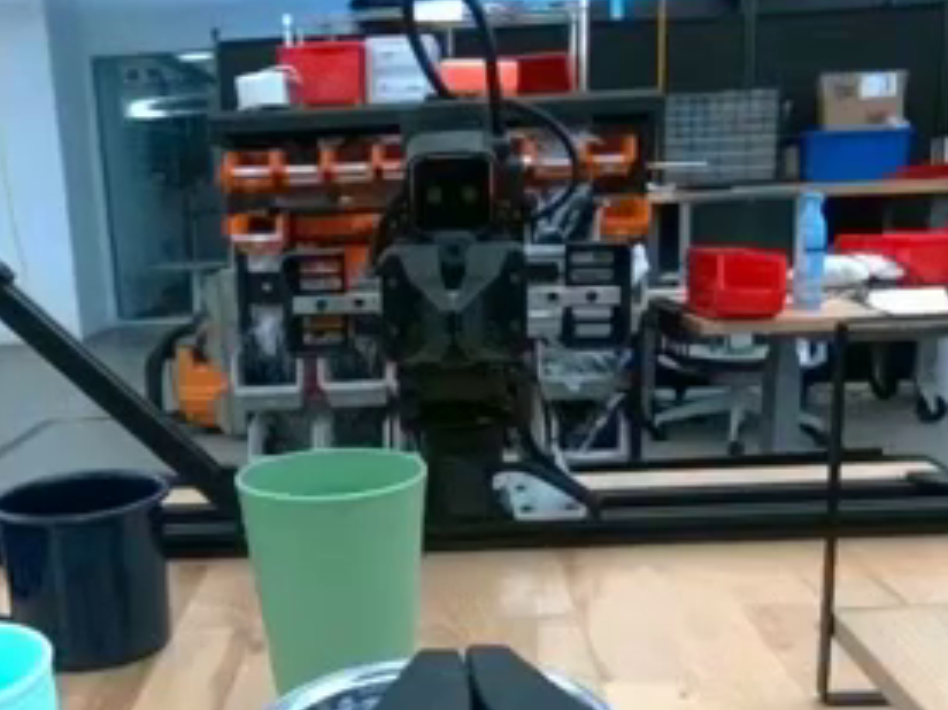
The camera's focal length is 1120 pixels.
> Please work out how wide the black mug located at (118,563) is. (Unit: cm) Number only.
8.4
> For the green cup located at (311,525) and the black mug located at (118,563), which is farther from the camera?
black mug
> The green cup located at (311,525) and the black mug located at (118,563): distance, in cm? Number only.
16.7
